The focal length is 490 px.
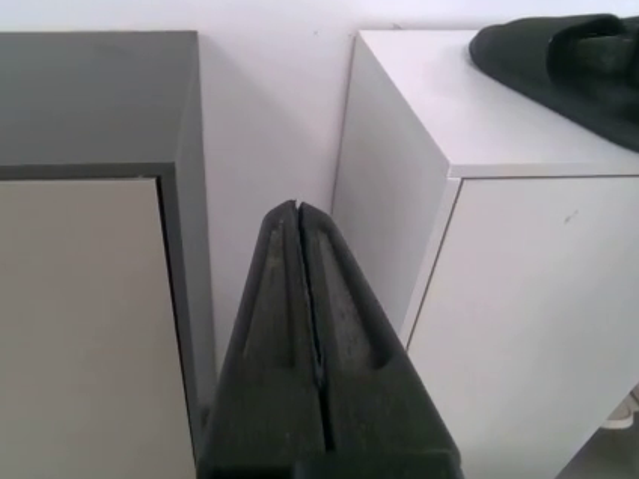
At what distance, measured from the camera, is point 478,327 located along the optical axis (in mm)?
377

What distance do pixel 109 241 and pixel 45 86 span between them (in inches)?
5.12

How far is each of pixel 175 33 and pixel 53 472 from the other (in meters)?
0.417

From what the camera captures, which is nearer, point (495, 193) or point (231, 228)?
point (495, 193)

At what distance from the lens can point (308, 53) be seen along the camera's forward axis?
46.0cm

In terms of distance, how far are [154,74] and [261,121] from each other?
0.519ft

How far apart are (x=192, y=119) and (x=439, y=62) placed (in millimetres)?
199

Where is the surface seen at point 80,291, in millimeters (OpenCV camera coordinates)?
(-154, 34, 300)

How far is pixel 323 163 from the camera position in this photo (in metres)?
0.537

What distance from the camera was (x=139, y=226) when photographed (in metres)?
0.278

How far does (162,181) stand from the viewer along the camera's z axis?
0.264m

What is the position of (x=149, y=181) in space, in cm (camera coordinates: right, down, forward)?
(-9.4, -3.2, 26.1)

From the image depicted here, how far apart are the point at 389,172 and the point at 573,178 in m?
0.122

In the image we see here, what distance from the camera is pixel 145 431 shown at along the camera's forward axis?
1.343 ft

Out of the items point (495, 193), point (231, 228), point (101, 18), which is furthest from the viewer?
point (231, 228)

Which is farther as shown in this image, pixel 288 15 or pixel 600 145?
pixel 288 15

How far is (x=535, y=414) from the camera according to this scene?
1.536 ft

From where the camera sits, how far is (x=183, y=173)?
0.964ft

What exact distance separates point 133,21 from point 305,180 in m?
0.233

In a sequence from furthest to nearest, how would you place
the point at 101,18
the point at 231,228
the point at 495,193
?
the point at 231,228 → the point at 101,18 → the point at 495,193

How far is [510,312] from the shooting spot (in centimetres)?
37.1

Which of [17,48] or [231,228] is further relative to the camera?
[231,228]

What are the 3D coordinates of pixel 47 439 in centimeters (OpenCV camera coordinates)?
(-23.5, 17.3, 39.6)
